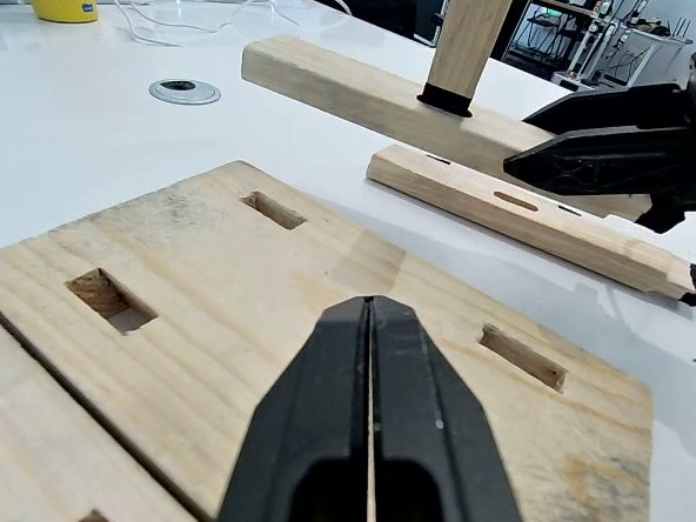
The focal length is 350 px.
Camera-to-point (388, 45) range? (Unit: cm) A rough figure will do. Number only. 65
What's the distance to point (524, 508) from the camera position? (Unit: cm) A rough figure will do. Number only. 10
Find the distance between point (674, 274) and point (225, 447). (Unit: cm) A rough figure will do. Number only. 29
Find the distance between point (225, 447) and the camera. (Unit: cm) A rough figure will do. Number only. 10
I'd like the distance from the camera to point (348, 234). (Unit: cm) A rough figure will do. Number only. 18
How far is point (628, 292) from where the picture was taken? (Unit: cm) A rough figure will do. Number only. 23
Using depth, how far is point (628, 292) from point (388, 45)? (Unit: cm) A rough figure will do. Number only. 59
